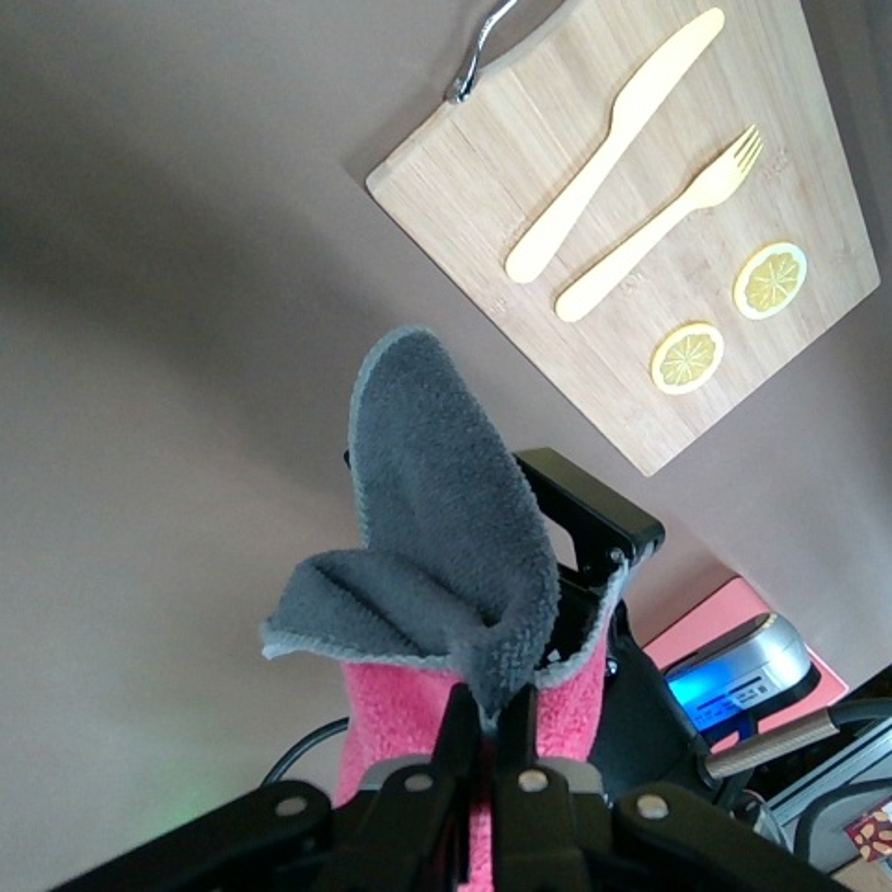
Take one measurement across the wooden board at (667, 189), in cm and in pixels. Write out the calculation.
Physical size ≈ 24.6 cm
Edge pixels: (502, 330), (816, 63)
Apparent size = √((816 - 502)² + (330 - 63)²) = 412 px
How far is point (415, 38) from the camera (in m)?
0.33
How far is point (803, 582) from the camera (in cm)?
88.9
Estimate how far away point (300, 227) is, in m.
0.37
